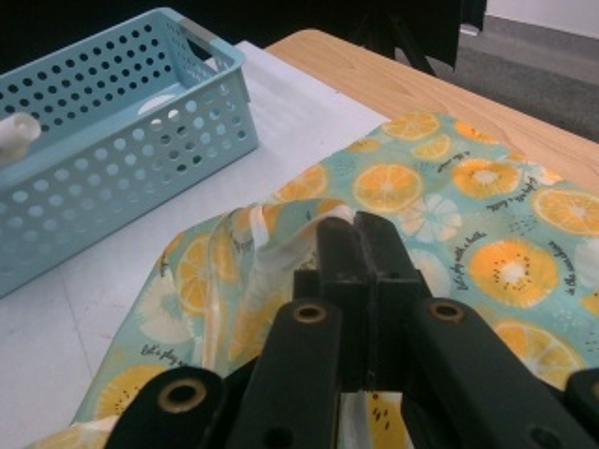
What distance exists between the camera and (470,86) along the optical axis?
142.3 centimetres

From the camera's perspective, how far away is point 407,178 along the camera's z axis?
0.303m

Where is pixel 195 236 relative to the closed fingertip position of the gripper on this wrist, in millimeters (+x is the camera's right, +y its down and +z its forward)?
(-77, -1, 142)

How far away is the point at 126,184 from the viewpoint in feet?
1.055

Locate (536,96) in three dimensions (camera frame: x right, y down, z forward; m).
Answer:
(0.783, -0.424, 1.306)

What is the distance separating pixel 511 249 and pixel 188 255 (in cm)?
19.9

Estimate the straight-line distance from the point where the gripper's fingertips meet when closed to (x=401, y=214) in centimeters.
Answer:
18.1

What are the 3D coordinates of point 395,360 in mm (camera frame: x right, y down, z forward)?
(19, 27, 80)

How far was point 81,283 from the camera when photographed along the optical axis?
31.5cm

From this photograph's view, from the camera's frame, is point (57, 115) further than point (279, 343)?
Yes

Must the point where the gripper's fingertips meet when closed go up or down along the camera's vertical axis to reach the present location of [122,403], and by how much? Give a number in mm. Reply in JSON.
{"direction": "down", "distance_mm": 88}

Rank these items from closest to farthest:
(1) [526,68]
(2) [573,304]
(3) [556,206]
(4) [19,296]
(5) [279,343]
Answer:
1. (5) [279,343]
2. (2) [573,304]
3. (3) [556,206]
4. (4) [19,296]
5. (1) [526,68]

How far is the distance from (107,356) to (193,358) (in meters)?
0.054

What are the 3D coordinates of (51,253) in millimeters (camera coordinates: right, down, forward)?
(-192, 22, 320)

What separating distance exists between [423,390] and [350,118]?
0.334m

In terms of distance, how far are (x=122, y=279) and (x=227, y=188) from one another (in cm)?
11.0

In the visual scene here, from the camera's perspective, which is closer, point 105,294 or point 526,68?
point 105,294

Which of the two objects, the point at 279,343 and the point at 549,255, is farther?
the point at 549,255

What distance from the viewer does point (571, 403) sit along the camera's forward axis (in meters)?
0.055

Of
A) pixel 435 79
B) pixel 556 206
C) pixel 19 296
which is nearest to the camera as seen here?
pixel 556 206

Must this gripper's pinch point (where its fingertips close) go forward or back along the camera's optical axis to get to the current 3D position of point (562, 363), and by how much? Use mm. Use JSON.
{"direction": "forward", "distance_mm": 86}

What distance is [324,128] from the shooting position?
37.6 centimetres

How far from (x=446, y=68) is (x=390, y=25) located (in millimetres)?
322

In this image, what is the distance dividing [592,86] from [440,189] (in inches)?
53.82

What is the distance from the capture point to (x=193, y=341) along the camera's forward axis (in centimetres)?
23.5

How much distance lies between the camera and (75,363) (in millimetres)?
269

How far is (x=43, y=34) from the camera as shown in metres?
0.894
